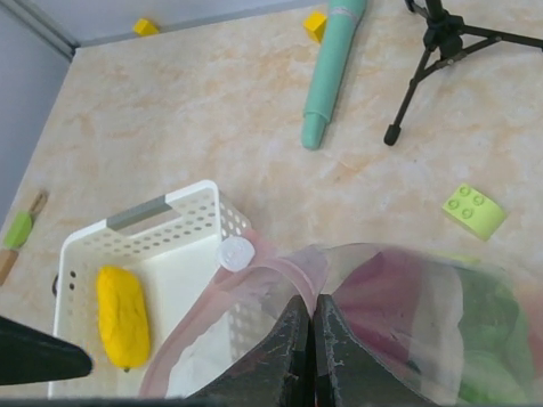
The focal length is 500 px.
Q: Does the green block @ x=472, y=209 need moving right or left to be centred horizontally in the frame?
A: left
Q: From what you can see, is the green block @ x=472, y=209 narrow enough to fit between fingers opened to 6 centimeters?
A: yes
